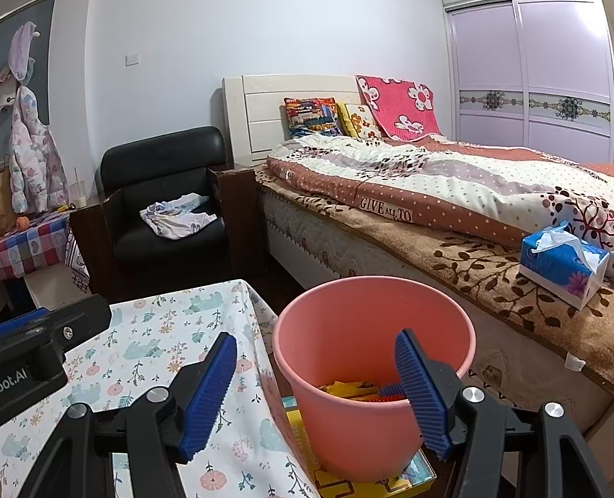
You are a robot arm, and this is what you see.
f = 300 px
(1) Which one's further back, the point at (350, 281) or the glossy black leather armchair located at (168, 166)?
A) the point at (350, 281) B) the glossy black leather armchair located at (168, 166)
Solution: B)
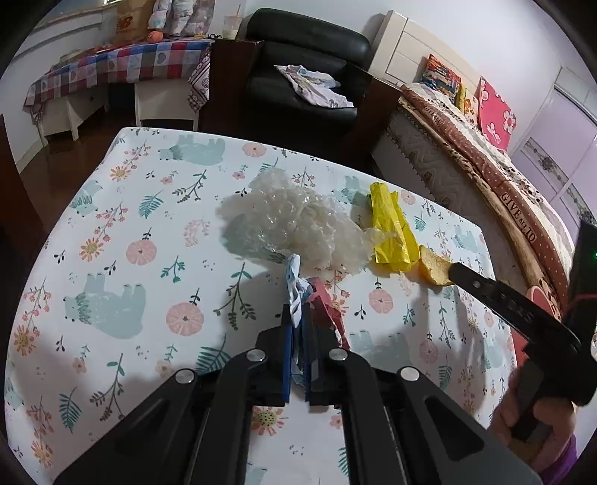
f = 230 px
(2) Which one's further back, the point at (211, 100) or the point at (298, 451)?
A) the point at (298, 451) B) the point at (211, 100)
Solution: B)
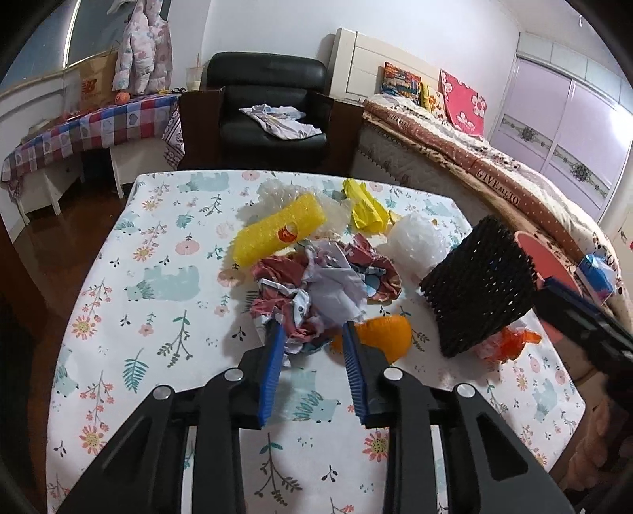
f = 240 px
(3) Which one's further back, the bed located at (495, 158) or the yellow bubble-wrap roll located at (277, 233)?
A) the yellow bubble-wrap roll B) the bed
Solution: B)
